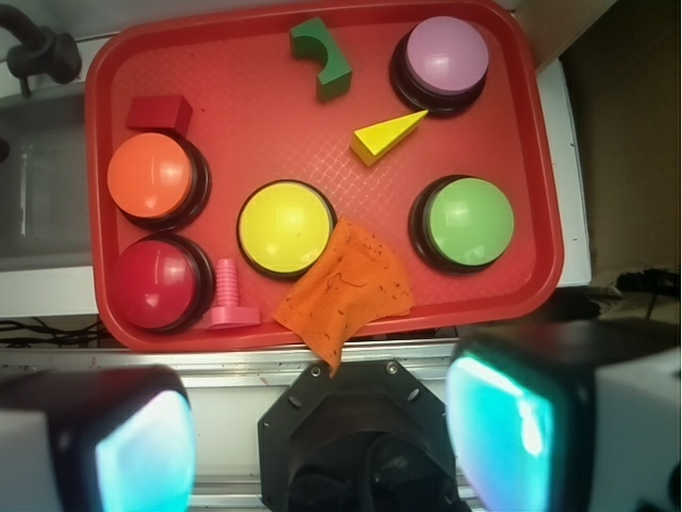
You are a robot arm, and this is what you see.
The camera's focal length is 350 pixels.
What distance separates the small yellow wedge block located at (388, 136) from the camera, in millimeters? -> approx. 285 mm
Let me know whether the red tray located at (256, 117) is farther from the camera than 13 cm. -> yes
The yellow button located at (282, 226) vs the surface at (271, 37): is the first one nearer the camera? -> yes
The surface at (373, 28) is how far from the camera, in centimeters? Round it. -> approx. 33 cm
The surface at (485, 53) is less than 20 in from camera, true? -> yes
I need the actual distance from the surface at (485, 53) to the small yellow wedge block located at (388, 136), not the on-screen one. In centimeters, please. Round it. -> approx. 12 cm
